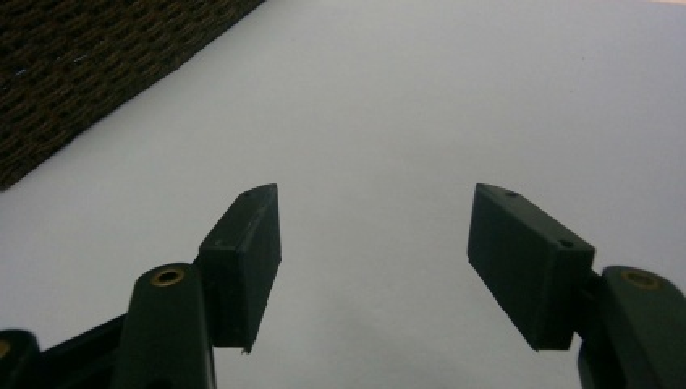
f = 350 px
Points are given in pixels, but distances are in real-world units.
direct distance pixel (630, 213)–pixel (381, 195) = 13 cm
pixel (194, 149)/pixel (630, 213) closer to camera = pixel (630, 213)
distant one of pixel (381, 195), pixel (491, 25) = pixel (491, 25)
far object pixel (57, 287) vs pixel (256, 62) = pixel (256, 62)
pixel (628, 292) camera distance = 6 cm
